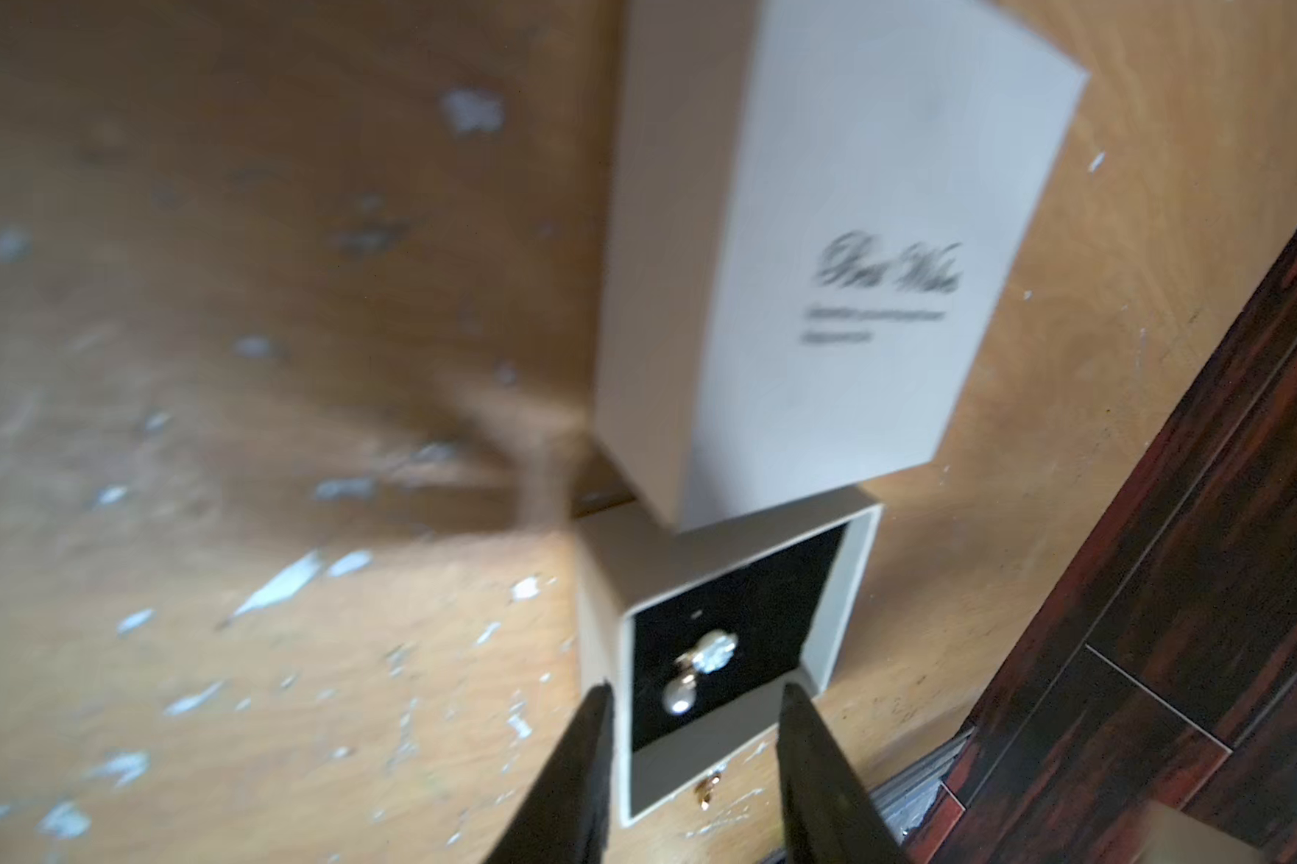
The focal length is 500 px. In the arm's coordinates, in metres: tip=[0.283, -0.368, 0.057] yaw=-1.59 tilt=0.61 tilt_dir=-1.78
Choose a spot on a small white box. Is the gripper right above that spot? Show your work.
Small white box: pixel (843, 123)
Spot straight below the gripper: (628, 628)
Error right in the image ≈ 0.032 m
Error up in the image ≈ 0.090 m
Image right, in the arm's axes = (cos(yaw), sin(yaw)) = (cos(-1.59), sin(-1.59)) = (-0.019, -1.000)
Image up, in the arm's axes = (-sin(yaw), cos(yaw)) = (1.000, -0.019)
Move = error right × image right + error up × image up = 0.032 × (-0.019, -1.000) + 0.090 × (1.000, -0.019) = (0.089, -0.034) m
Target = tip + move = (0.283, -0.368) + (0.089, -0.034) = (0.372, -0.402) m
Distance to move = √(0.089² + (-0.034)²) = 0.095 m
Lined up (within 0.02 m)? 0.095 ≥ 0.02, so no
